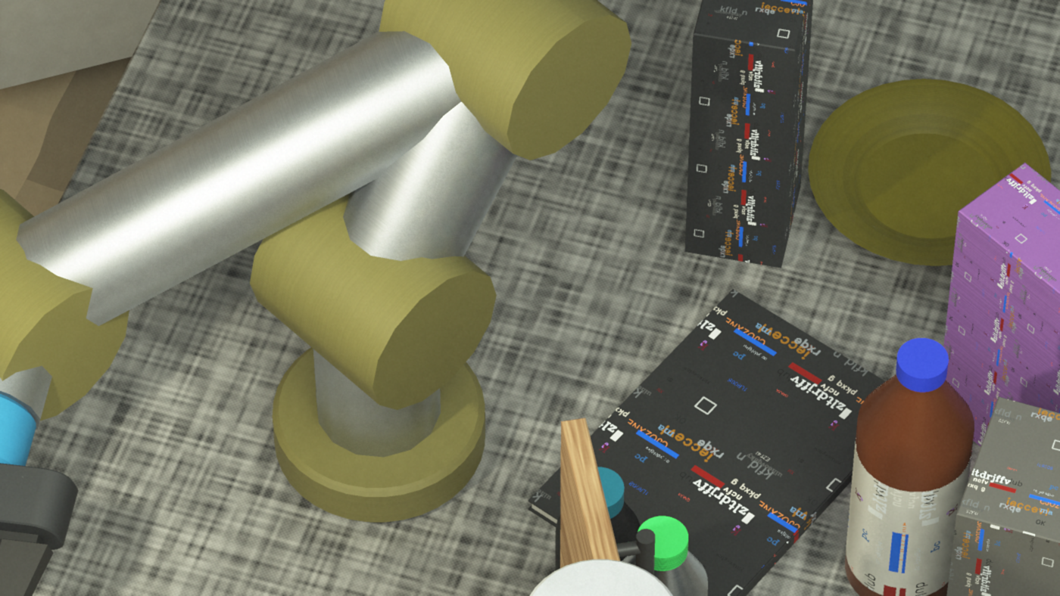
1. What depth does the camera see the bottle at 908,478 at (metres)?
2.78 metres.
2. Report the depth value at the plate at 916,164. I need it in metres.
3.11 metres.
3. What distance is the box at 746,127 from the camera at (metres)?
2.96 metres.
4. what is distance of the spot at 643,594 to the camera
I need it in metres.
2.38 metres.
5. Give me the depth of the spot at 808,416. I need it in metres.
2.97 metres.
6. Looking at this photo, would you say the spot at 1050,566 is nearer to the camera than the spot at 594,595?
Nope.
